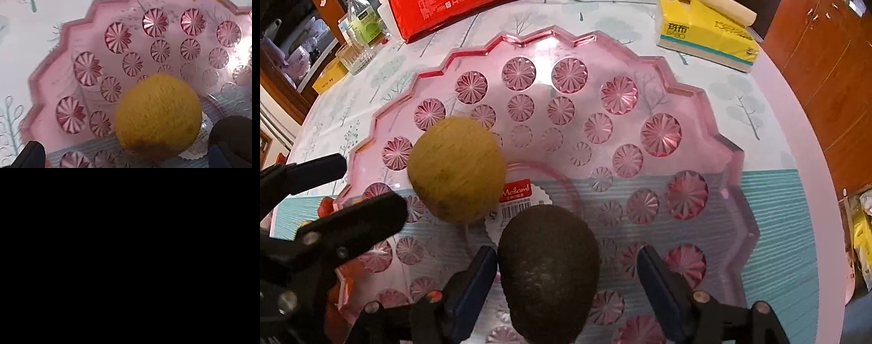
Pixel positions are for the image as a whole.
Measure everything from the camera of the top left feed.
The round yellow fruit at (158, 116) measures 6.6 cm across.
